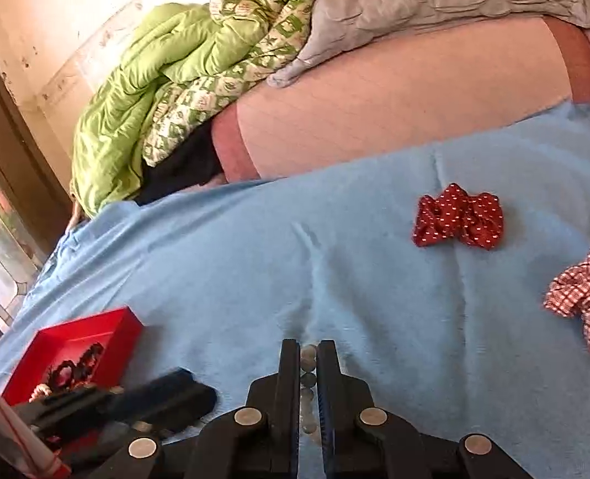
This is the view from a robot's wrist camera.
1 metre — is the surface at x=148, y=131 closer than that to the camera? Answer yes or no.
yes
How far is the surface at x=148, y=131 away from the surface at x=63, y=217?
about 0.738 metres
The surface at x=479, y=120 and the surface at x=481, y=30: distance?
about 0.173 metres
Report the depth value at the surface at x=211, y=437.
about 0.067 metres
Find the distance between the surface at x=481, y=30 and the camera.
about 0.445 metres
Out of the surface at x=63, y=217 and the surface at x=205, y=232, which one is the farther away?
the surface at x=63, y=217
Let me know the depth of the surface at x=295, y=26.
about 0.532 metres
